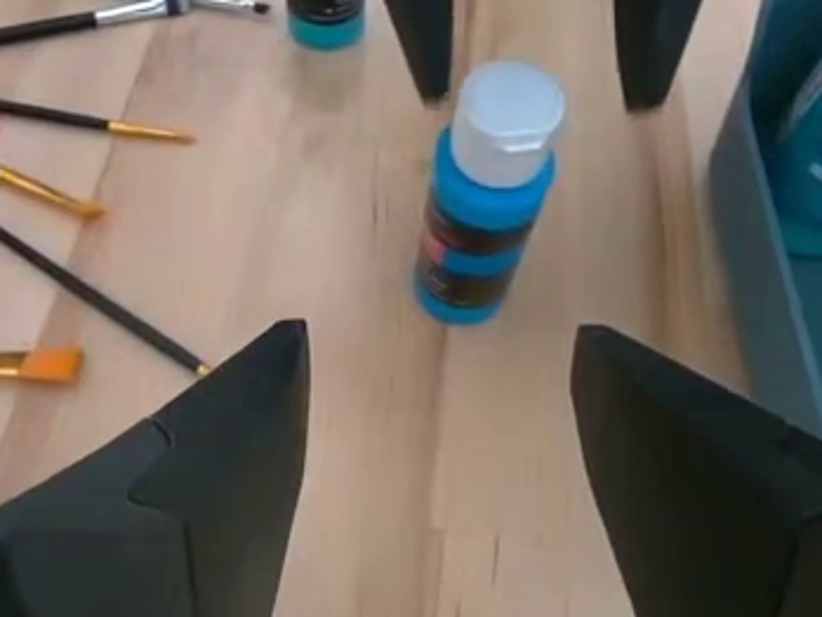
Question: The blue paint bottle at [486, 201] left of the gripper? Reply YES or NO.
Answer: NO

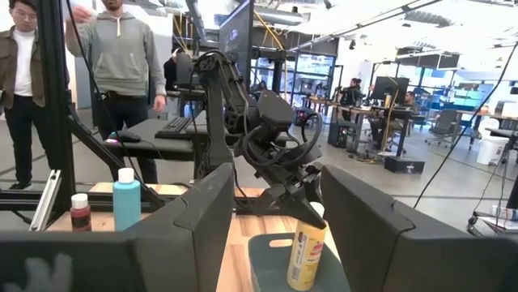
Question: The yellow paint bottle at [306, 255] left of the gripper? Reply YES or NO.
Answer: NO

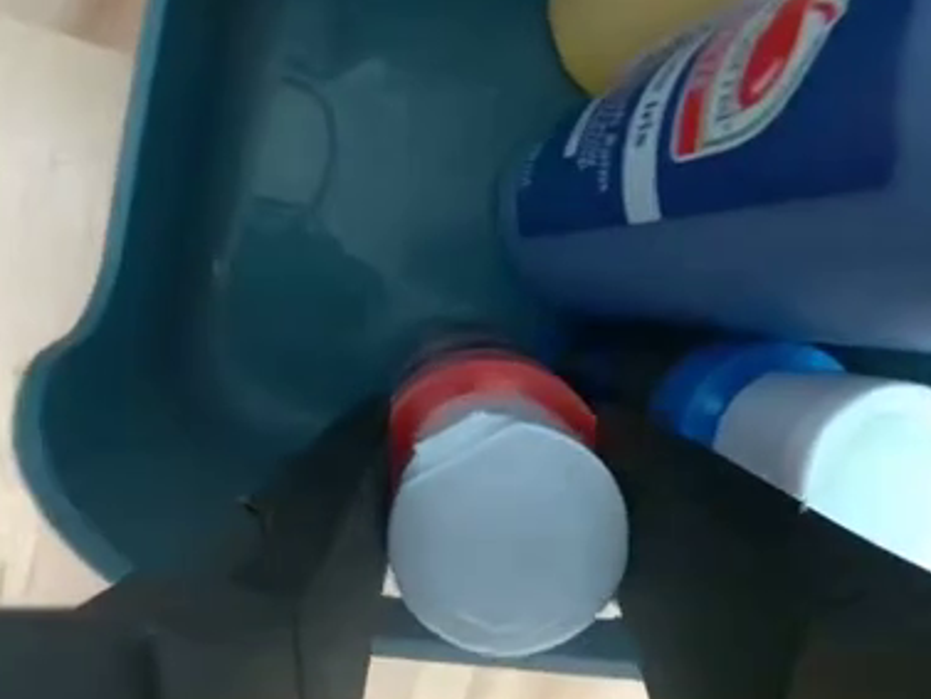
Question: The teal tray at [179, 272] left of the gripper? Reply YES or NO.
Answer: YES

